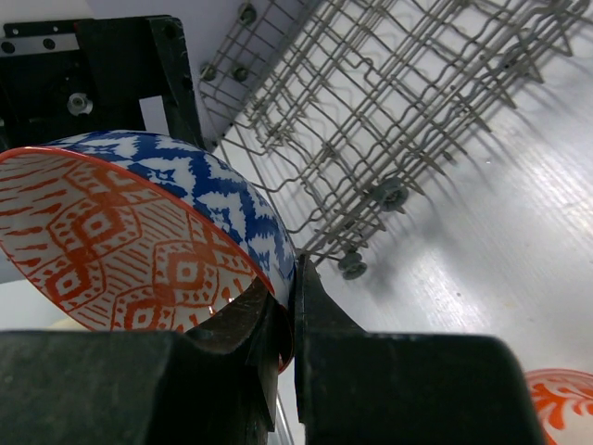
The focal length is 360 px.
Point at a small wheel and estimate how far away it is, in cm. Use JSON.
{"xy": [390, 194], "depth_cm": 32.6}
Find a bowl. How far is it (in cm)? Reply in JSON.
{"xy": [136, 231], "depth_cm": 16.2}
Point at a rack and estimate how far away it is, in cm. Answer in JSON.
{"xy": [373, 92], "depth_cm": 47.7}
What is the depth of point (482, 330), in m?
0.330
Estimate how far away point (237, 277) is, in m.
0.163
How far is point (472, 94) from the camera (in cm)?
37.7
